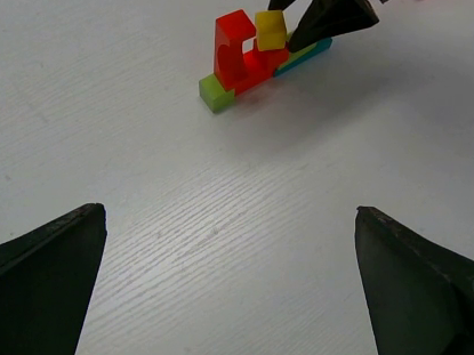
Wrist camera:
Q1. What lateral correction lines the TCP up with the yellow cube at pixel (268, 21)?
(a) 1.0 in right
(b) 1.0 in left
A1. (a) 1.0 in right

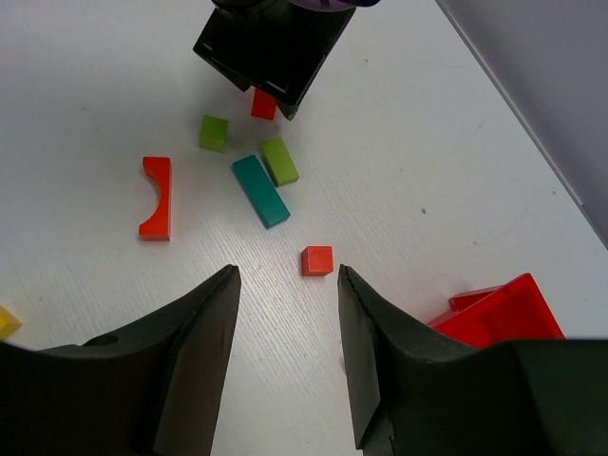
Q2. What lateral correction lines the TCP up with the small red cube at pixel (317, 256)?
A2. 0.7 in right.

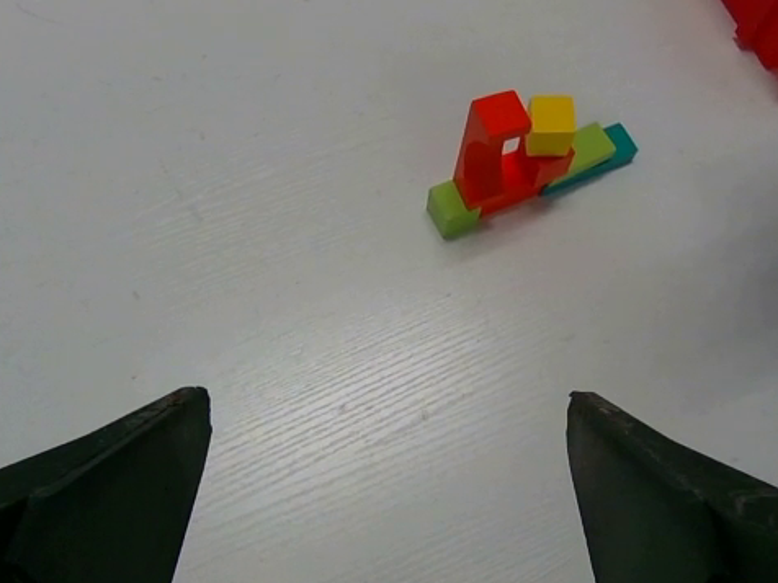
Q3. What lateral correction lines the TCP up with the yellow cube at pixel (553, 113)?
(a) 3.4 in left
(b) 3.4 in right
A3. (b) 3.4 in right

